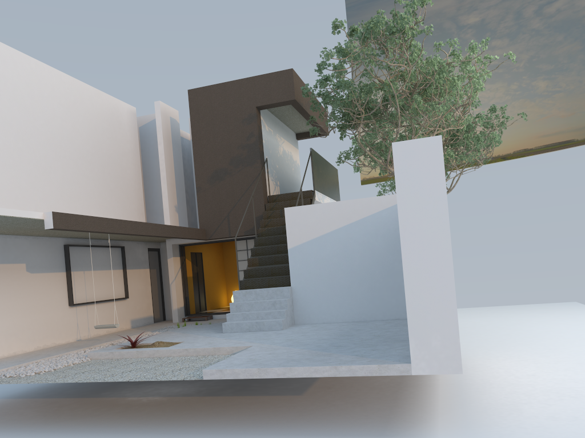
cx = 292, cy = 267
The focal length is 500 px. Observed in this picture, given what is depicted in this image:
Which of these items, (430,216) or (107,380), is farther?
(107,380)

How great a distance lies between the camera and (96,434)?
6151 millimetres

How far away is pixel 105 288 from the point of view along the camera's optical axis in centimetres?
1166

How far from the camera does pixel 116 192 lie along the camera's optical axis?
1237cm

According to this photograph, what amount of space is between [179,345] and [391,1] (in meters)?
20.8

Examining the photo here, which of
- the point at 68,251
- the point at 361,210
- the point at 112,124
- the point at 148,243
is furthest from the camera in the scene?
the point at 148,243

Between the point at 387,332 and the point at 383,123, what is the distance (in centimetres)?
547

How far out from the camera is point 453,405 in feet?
19.9

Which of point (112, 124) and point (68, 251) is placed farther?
point (112, 124)

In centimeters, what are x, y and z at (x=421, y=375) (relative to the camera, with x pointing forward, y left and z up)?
(780, -200, -169)

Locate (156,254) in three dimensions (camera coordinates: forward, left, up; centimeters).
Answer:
(1396, 377, 35)

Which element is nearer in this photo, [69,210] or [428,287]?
[428,287]

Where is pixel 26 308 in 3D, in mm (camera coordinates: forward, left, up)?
(9429, 4972, -780)

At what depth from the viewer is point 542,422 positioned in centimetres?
522

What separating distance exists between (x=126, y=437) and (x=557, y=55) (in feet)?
67.2

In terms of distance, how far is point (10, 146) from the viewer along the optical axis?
939 centimetres

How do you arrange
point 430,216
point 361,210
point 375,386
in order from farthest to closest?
point 361,210
point 375,386
point 430,216

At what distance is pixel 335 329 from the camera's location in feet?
27.5

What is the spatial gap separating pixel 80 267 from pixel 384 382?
7037 millimetres

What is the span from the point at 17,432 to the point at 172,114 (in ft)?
31.3

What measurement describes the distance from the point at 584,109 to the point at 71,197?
17.9 meters

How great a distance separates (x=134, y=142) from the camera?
1331 centimetres

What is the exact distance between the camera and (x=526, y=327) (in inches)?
464
